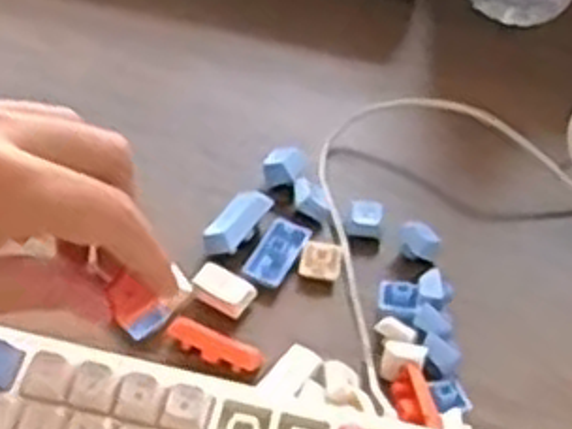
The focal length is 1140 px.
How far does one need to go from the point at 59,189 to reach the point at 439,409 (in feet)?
0.660

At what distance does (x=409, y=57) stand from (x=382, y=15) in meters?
0.035

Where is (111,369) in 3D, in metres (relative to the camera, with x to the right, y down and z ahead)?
(-0.070, 0.062, 0.452)

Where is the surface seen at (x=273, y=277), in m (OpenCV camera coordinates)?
(-0.006, 0.030, 0.539)

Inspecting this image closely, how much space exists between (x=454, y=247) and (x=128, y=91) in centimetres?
19.5

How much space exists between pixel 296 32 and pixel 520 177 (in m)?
0.161

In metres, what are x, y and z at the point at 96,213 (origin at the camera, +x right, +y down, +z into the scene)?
(-0.063, 0.000, 0.382)

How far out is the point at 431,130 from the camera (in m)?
0.620

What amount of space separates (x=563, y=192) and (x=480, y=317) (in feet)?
0.324

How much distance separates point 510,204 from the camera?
60.0cm

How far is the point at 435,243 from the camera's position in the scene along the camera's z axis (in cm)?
54.9

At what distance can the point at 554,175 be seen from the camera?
0.610 meters

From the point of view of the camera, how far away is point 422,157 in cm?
60.7

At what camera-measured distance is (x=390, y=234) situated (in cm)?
56.3

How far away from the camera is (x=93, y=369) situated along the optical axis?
17.79 inches

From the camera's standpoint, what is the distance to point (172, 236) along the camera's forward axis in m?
0.546

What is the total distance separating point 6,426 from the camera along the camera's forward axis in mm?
438
